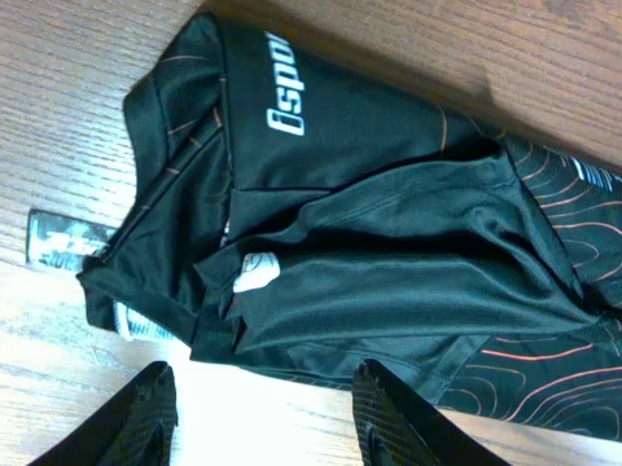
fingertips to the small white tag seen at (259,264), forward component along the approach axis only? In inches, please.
3.6 in.
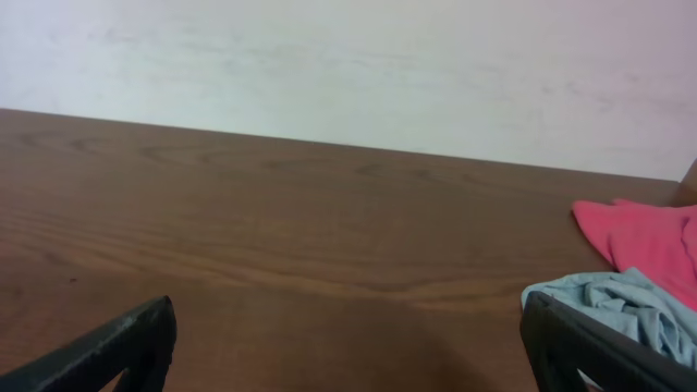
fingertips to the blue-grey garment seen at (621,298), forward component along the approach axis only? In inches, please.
6.4 in.
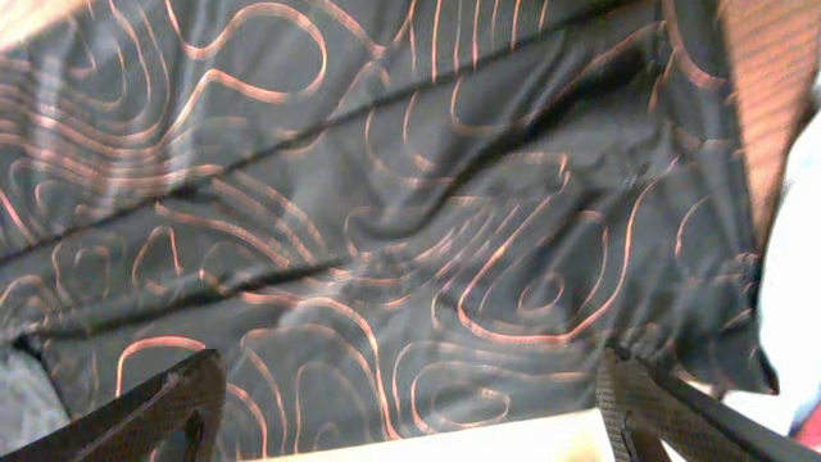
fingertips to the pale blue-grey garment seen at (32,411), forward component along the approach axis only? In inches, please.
6.9 in.
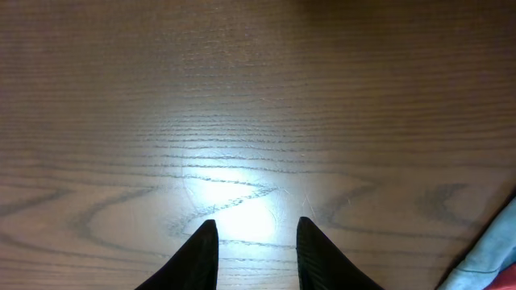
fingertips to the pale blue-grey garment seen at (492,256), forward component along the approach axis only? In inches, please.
3.8 in.
